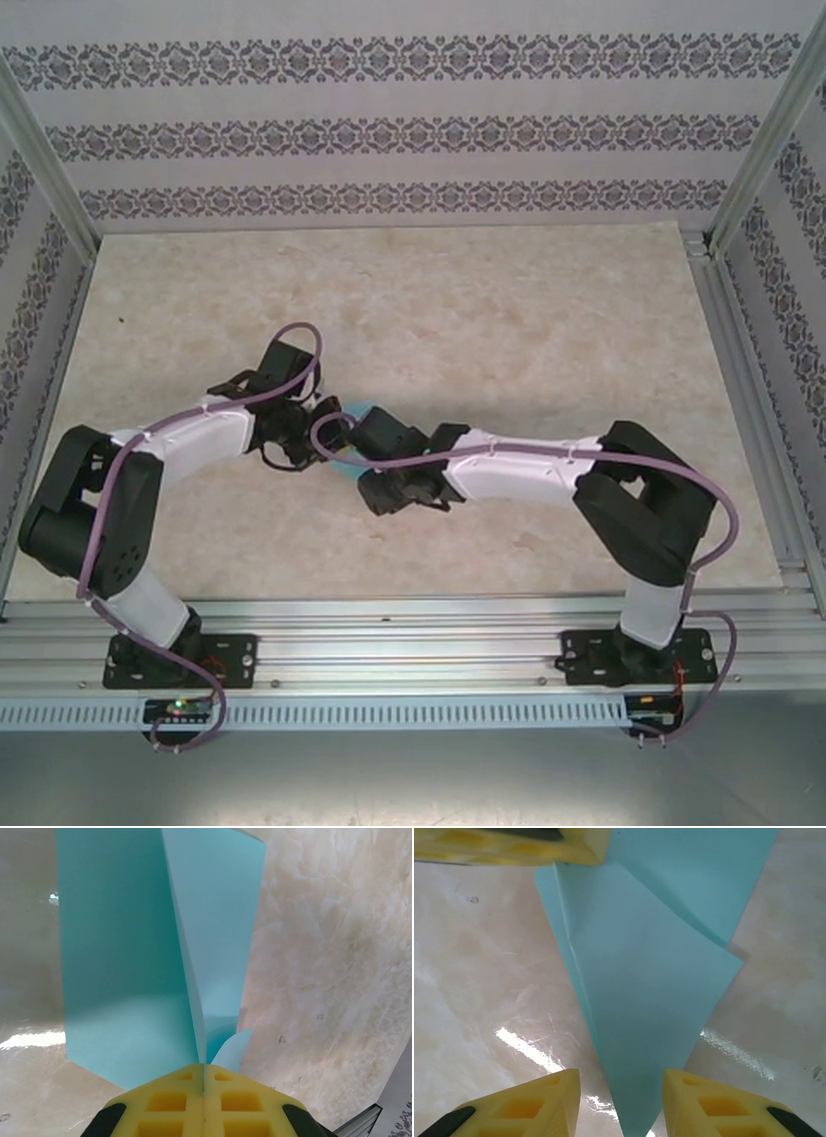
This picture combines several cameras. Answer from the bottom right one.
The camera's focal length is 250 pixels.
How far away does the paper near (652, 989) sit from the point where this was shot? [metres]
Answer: 0.12 m.
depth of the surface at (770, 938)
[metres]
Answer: It's about 0.11 m away.
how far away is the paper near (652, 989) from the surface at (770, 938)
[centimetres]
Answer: Just about 6 cm.
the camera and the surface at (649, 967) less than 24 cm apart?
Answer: yes
